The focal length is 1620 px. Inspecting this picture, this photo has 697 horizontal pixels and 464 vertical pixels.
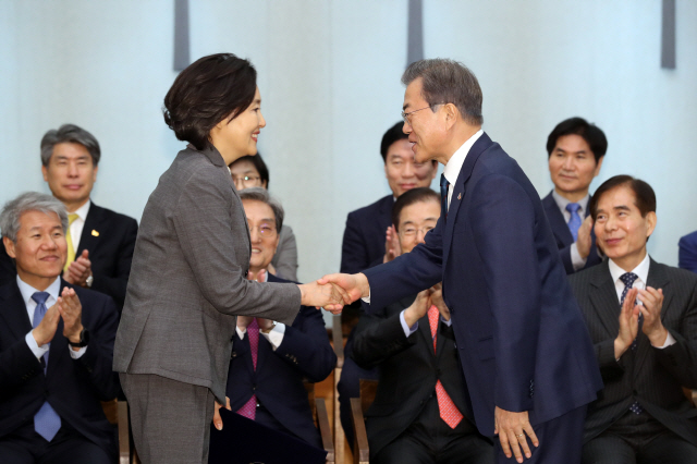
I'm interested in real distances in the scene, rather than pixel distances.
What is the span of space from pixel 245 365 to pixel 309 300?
1.21 metres

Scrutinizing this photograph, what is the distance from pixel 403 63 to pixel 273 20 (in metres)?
0.83

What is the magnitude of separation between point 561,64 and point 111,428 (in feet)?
15.8

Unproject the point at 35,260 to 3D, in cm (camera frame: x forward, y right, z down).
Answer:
(629, -122, 11)

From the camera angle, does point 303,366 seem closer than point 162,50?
Yes

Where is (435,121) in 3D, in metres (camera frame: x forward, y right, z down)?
(4.76, 0.25, -0.32)

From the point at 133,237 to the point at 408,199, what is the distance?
5.77 ft

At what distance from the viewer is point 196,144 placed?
4289mm

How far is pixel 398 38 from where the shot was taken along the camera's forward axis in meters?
9.93

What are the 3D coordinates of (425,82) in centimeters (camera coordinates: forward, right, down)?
(484, 23, -45)

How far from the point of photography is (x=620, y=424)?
614 cm

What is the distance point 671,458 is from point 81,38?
201 inches

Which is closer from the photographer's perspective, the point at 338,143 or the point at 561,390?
the point at 561,390

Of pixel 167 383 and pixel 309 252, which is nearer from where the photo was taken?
pixel 167 383

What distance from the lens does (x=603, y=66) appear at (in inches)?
396

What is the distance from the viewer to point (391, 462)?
586 cm

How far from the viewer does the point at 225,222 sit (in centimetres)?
412

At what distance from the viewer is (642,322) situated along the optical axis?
250 inches

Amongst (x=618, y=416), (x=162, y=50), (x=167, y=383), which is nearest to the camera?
(x=167, y=383)

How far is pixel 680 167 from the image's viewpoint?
1010 centimetres

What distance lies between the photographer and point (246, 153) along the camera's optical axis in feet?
14.6

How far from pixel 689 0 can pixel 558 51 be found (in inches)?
34.4

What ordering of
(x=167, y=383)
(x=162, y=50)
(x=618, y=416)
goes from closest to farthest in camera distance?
(x=167, y=383) < (x=618, y=416) < (x=162, y=50)
